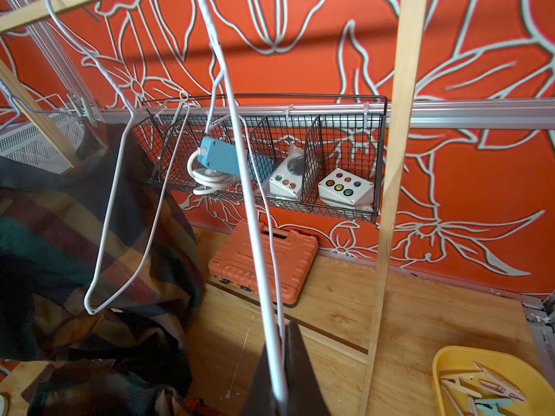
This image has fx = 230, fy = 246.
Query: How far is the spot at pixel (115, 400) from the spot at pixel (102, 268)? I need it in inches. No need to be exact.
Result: The distance from the spot at pixel (115, 400) to the spot at pixel (102, 268) is 8 inches.
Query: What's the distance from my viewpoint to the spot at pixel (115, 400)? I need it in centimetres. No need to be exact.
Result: The distance between the lens and the spot at pixel (115, 400) is 35 centimetres.
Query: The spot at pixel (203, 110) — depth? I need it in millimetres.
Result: The distance between the lens and the spot at pixel (203, 110) is 534 millimetres.
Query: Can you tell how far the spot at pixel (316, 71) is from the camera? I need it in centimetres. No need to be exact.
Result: From where the picture was taken, the spot at pixel (316, 71) is about 40 centimetres away.
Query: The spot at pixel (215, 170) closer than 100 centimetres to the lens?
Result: yes
